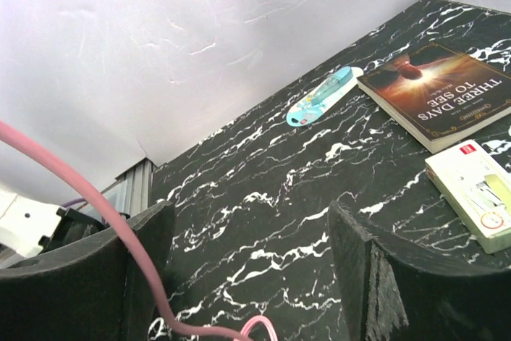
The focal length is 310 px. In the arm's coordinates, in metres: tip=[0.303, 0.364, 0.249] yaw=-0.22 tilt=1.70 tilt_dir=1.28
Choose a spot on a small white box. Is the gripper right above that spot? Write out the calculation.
Small white box: pixel (501, 212)
Going straight down, the gripper lands: below the image
Gap right in the image ~ 0.150 m
Gap up in the image ~ 0.081 m
Image right, in the arm's axes = (cos(yaw), sin(yaw)) = (cos(-0.22), sin(-0.22)) = (0.976, -0.218)
Image up, in the arm's axes = (-sin(yaw), cos(yaw)) = (0.218, 0.976)
Move = gap right * image right + gap up * image up = 0.150 * (0.976, -0.218) + 0.081 * (0.218, 0.976) = (0.164, 0.046) m
Target = tip + move = (0.303, 0.364) + (0.164, 0.046) = (0.467, 0.410) m
Distance to move = sqrt(0.164**2 + 0.046**2) = 0.170 m
Lined up (within 0.02 m)? 0.170 >= 0.02, so no
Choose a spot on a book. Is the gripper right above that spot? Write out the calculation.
Book: pixel (441, 91)
Going straight down, the gripper lands: below the image
Gap right in the image ~ 0.185 m
Gap up in the image ~ 0.299 m
Image right, in the arm's axes = (cos(yaw), sin(yaw)) = (cos(-0.22), sin(-0.22)) = (0.976, -0.218)
Image up, in the arm's axes = (-sin(yaw), cos(yaw)) = (0.218, 0.976)
Move = gap right * image right + gap up * image up = 0.185 * (0.976, -0.218) + 0.299 * (0.218, 0.976) = (0.246, 0.251) m
Target = tip + move = (0.303, 0.364) + (0.246, 0.251) = (0.549, 0.615) m
Distance to move = sqrt(0.246**2 + 0.251**2) = 0.351 m
Lined up (within 0.02 m)? 0.351 >= 0.02, so no
